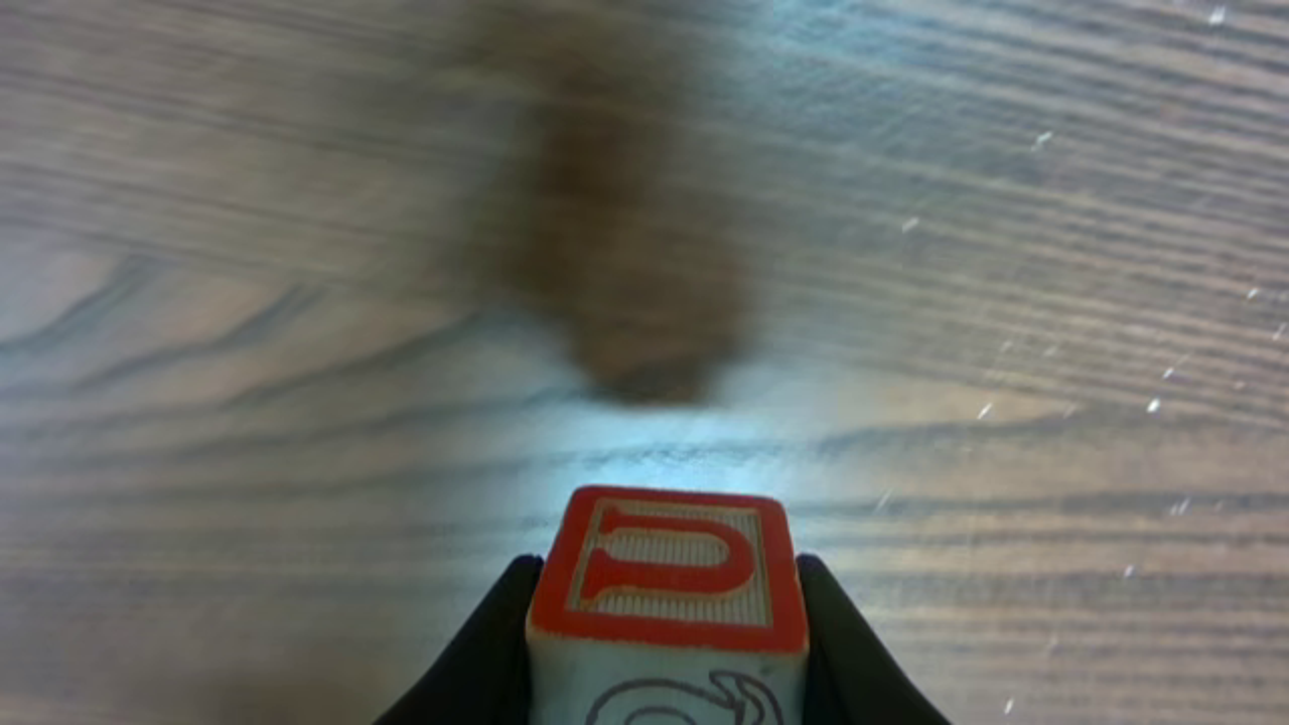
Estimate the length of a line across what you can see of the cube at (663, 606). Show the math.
Real span ≈ 3.1 cm
Edges: (532, 606), (802, 606)
Span in the image = 802 − 532 = 270 px
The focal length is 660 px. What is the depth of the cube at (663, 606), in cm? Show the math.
Depth = focal length × real span ÷ span in the image = 660 × 3.1 ÷ 270 = 7.6 cm
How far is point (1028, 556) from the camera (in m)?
0.141
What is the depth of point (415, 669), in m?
0.156
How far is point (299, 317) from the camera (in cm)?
12.1
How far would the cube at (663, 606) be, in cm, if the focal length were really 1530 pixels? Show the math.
Depth = focal length × real span ÷ span in the image = 1530 × 3.1 ÷ 270 = 17.6 cm
